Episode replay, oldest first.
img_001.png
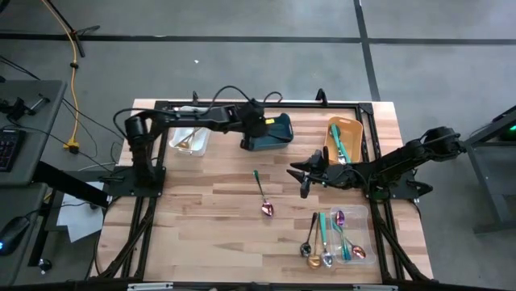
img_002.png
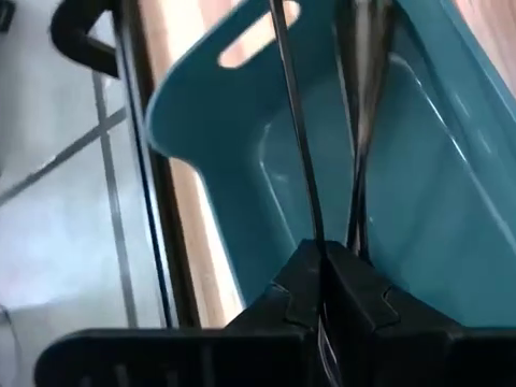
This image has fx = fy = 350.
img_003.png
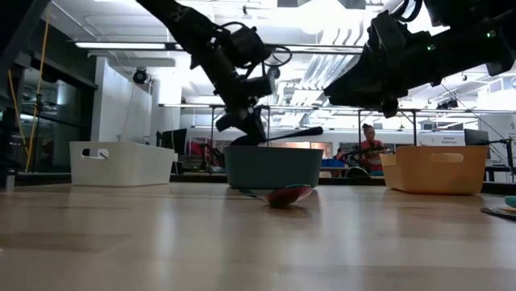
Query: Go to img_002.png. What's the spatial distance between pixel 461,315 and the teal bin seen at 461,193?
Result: Approx. 2.3 inches
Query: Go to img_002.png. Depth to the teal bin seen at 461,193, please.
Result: Approx. 6.3 inches
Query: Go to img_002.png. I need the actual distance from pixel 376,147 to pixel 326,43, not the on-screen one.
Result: Approx. 2.4 inches
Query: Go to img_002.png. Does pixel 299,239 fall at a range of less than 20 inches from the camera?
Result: Yes
